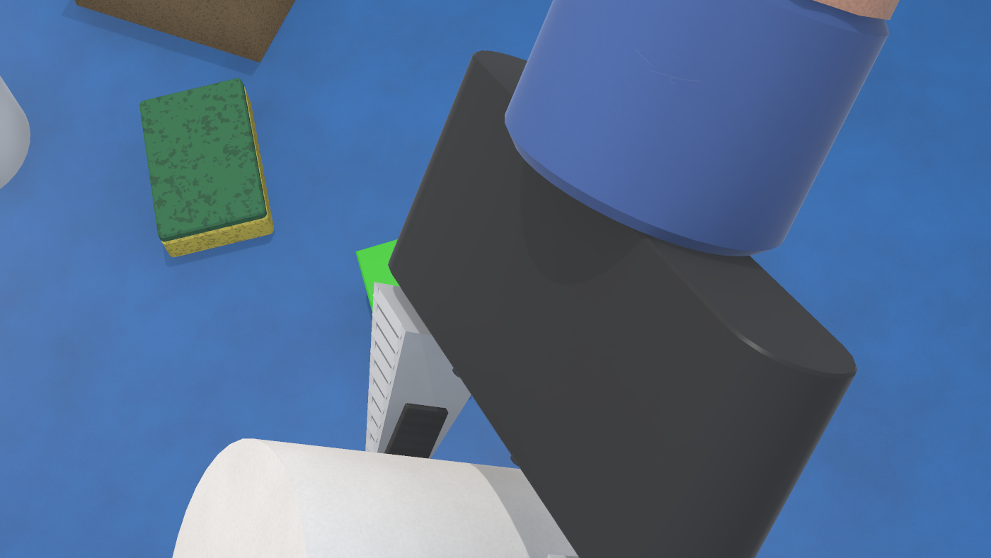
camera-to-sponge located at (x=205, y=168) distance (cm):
83.9
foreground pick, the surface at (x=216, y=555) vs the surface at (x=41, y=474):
surface at (x=216, y=555)
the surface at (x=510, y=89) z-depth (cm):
35.7
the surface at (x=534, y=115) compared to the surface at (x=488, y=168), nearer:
surface at (x=534, y=115)
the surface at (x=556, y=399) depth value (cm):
31.7
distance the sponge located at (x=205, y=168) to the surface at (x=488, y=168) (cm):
50.8
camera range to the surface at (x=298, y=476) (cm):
33.1
